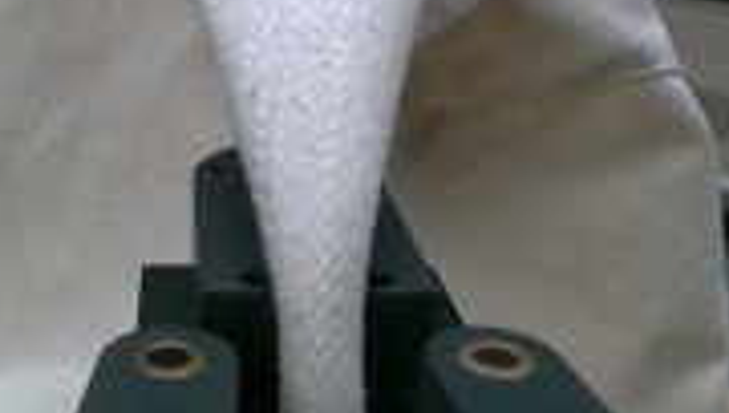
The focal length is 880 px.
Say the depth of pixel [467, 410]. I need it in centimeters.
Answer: Looks like 6.8 cm.
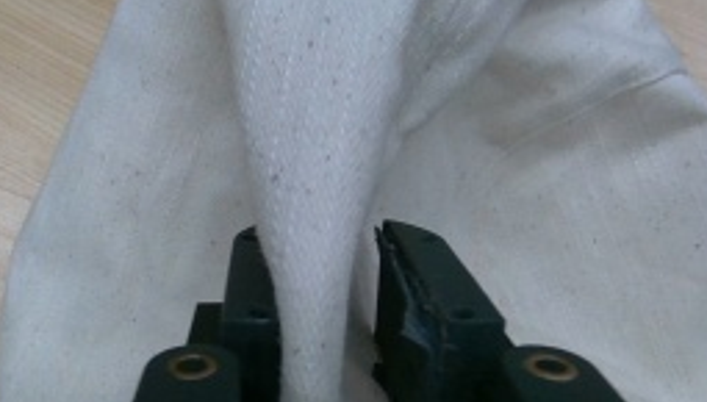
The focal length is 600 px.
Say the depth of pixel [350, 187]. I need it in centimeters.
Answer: Looks like 8.4 cm.
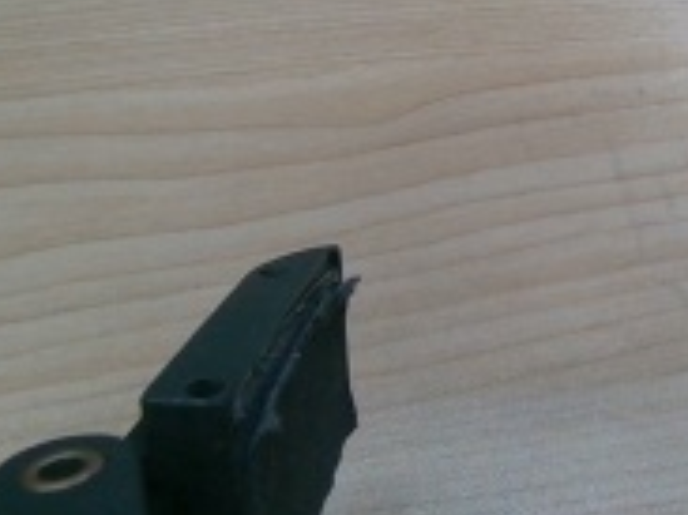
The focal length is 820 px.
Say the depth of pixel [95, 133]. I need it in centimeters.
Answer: Looks like 19.4 cm.
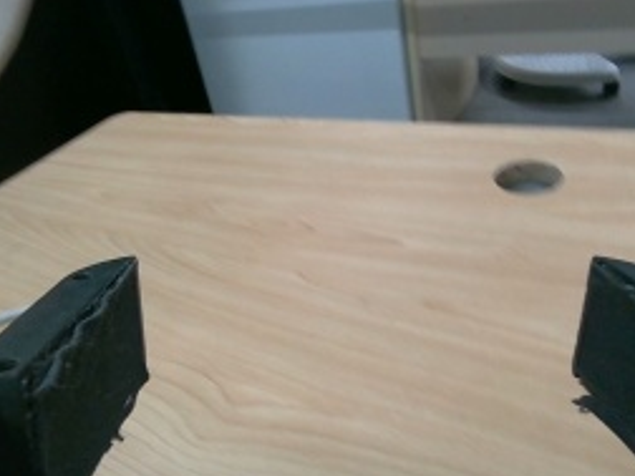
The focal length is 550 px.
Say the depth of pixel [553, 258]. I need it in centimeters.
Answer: Looks like 34.3 cm.
